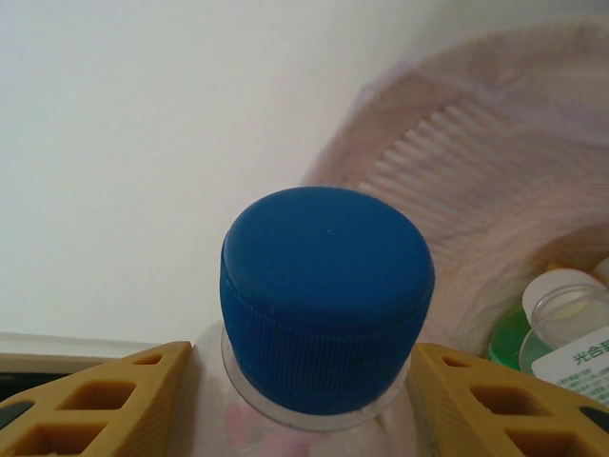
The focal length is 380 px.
Given the surface at (x=467, y=439) and the surface at (x=95, y=191), the farther one from the lens is the surface at (x=95, y=191).
Given the surface at (x=320, y=46) and the surface at (x=93, y=214), the farther one from the lens is the surface at (x=93, y=214).
Given the surface at (x=590, y=288) and the surface at (x=263, y=374), the farther one from the lens is the surface at (x=590, y=288).
The surface at (x=222, y=92) appears at a camera distance of 36.3 cm.
